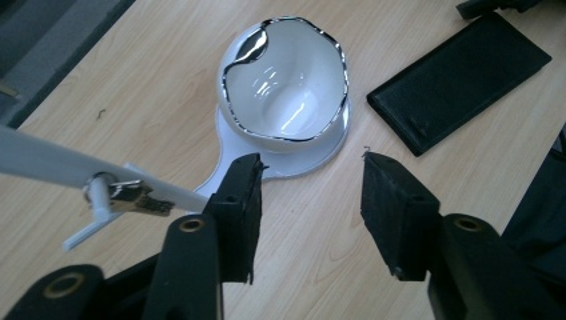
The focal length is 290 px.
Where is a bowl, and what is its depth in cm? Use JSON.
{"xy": [282, 84], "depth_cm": 35.9}
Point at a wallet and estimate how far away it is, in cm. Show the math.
Location: (465, 75)
Edge pixels: (392, 126), (521, 33)
Apparent size = √((521 − 392)² + (126 − 33)²) = 159 px
Physical size ≈ 19.0 cm
Distance from the camera = focal length × physical size / apparent size = 290 × 19.0 / 159 = 34.7 cm
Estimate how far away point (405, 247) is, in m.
0.07
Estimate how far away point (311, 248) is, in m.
0.32
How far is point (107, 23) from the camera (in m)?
1.23
